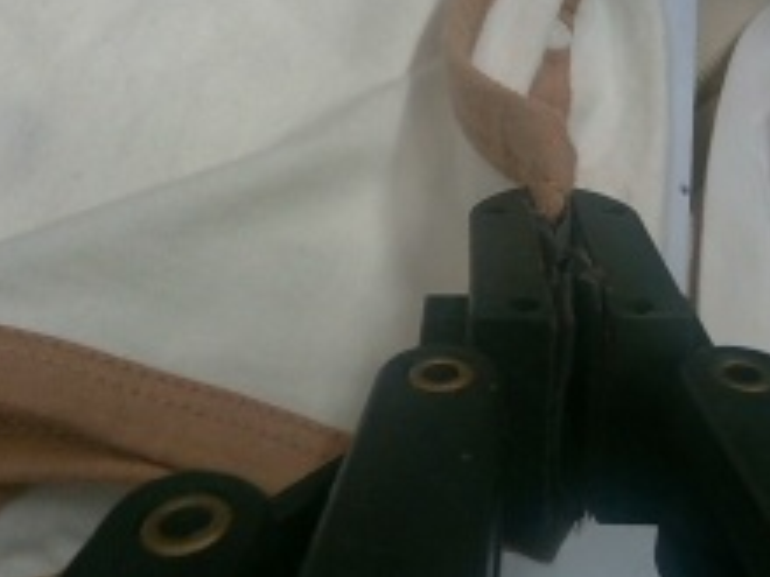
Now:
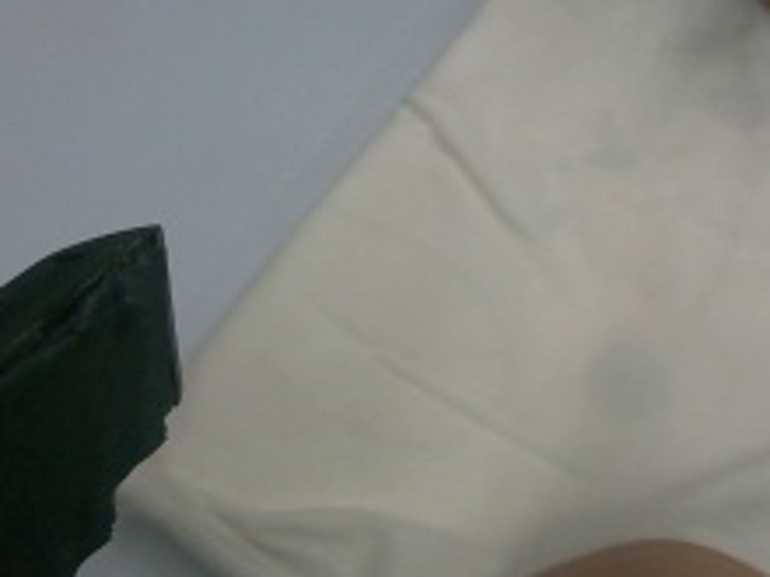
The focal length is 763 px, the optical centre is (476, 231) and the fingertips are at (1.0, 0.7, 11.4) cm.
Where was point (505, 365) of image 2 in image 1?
out of view
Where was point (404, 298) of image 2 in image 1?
out of view
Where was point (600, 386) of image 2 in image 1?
out of view
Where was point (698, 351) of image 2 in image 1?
[94, 98]
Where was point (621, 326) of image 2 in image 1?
out of view
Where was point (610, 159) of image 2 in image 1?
out of view
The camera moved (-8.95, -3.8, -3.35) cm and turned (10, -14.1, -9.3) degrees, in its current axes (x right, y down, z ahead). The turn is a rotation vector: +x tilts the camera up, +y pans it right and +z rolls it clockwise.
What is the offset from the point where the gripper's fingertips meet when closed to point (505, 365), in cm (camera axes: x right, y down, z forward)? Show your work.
In image 1: out of view, so can't triangulate
Estimated depth ≈ 18.9 cm
Right of the camera = (x - centre x) × depth / focal length = (505 - 476) × 18.9 / 763 = 0.7 cm
Down from the camera = (y - centre y) × depth / focal length = (365 - 231) × 18.9 / 763 = 3.3 cm
Offset = (right, down, depth) - fingertips = (0.7, 3.3, 18.9) - (1.0, 0.7, 11.4) = (-0.3, 2.6, 7.5) cm
Between the fingers? no
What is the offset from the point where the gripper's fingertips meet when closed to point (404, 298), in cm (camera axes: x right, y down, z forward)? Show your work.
In image 1: out of view, so can't triangulate
Estimated depth ≈ 20.0 cm
Right of the camera = (x - centre x) × depth / focal length = (404 - 476) × 20.0 / 763 = -1.9 cm
Down from the camera = (y - centre y) × depth / focal length = (298 - 231) × 20.0 / 763 = 1.8 cm
Offset = (right, down, depth) - fingertips = (-1.9, 1.8, 20.0) - (1.0, 0.7, 11.4) = (-2.9, 1.1, 8.6) cm
Between the fingers? no
